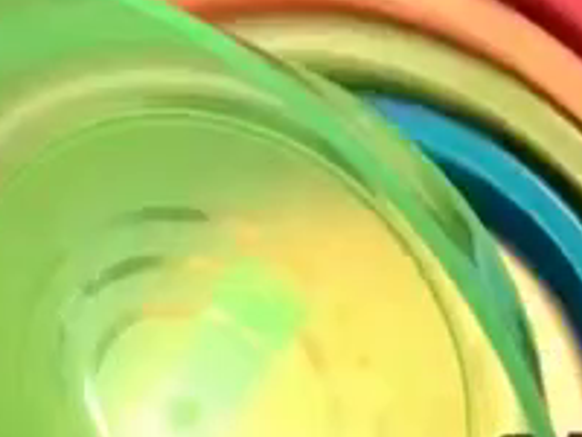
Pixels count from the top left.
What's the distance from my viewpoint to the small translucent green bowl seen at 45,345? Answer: 145 millimetres
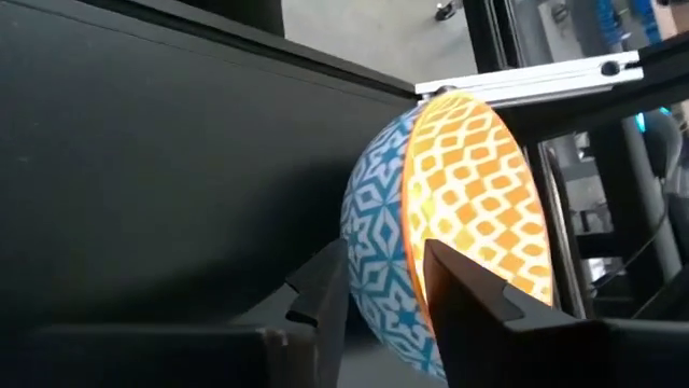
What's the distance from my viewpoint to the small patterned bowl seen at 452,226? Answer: 188 millimetres
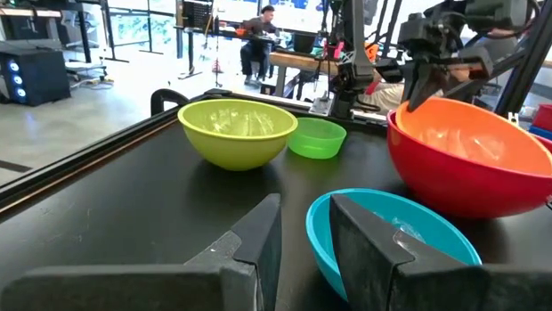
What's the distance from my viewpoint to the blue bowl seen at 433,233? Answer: 296 millimetres
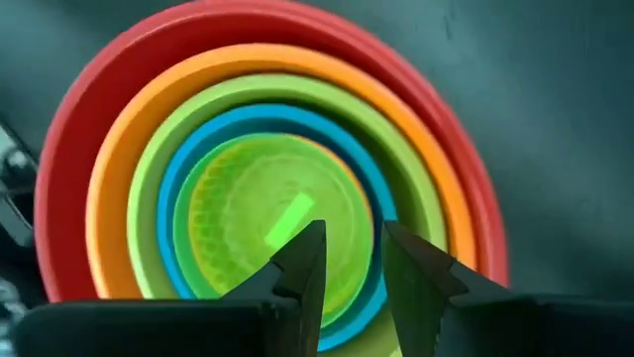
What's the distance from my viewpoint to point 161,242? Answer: 177 millimetres
